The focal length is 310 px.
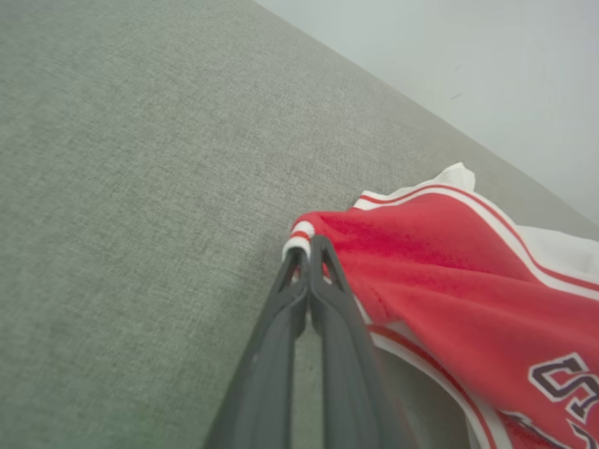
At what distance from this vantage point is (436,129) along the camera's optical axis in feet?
1.08

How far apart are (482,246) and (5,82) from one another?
0.23m

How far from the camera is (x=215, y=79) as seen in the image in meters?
0.20

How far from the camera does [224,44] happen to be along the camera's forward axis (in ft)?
0.76

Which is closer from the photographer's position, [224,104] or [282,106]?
[224,104]

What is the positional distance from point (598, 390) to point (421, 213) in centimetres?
10.9

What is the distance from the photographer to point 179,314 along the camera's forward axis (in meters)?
0.12

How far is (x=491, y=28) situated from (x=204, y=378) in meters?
0.59

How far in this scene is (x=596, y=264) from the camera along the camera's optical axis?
158mm

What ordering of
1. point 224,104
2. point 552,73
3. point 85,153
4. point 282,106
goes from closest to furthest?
1. point 85,153
2. point 224,104
3. point 282,106
4. point 552,73

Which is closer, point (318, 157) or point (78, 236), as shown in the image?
point (78, 236)

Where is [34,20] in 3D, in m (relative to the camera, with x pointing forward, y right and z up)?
(0.167, -0.150, 0.116)

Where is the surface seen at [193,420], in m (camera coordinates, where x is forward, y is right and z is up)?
(0.105, -0.039, -0.071)

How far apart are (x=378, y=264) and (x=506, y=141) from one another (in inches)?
23.25

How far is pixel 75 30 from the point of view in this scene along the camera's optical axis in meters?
0.18

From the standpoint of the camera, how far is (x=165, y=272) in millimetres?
124

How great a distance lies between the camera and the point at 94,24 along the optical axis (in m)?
0.18

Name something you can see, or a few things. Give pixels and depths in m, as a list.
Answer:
- jersey (467, 280): 0.125 m
